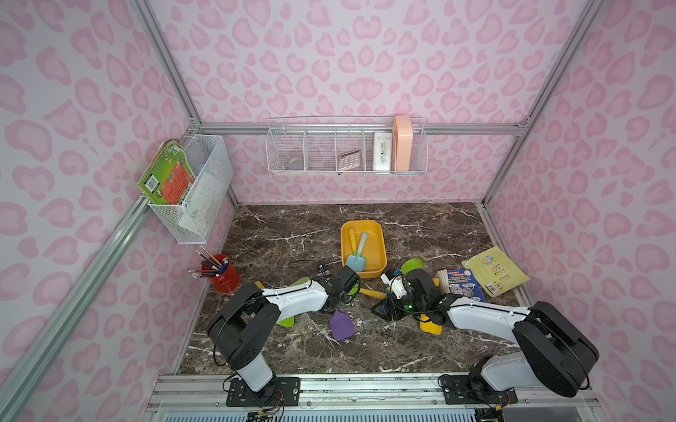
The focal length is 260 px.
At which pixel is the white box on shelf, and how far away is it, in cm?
(382, 141), 93.6 cm
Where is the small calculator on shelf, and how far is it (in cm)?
(350, 160), 96.0 cm
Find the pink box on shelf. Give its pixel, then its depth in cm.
(403, 132), 82.7 cm
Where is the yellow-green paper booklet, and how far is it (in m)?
(491, 268), 1.005 m
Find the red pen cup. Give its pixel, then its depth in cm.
(225, 277), 88.3 cm
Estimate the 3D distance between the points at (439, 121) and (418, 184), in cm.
30.0
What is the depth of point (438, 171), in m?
1.154
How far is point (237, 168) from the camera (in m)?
1.131
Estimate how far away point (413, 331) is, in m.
0.861
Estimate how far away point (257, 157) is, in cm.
107.7
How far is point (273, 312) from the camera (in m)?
0.467
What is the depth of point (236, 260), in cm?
104.2
